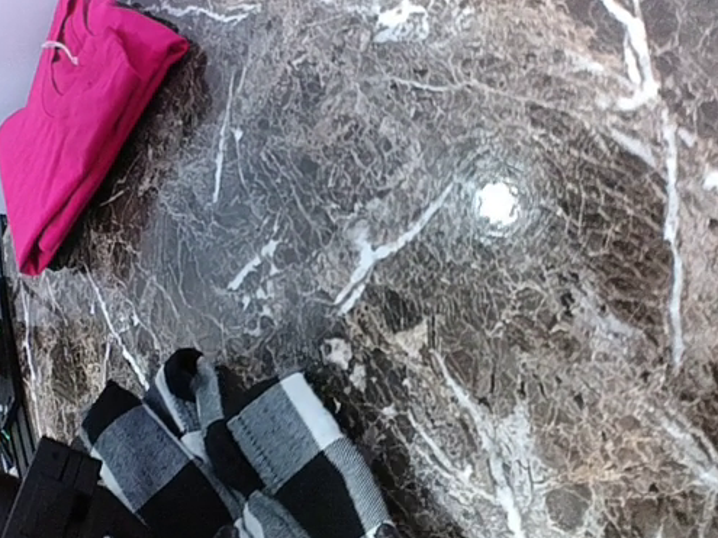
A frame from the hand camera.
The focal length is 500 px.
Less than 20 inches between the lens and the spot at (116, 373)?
Yes.
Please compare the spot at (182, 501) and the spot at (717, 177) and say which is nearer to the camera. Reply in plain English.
the spot at (717, 177)
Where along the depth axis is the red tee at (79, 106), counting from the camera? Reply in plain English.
13 inches.
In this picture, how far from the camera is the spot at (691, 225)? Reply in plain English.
About 5 inches.
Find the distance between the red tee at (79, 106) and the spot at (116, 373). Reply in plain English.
Straight line: 8 inches.
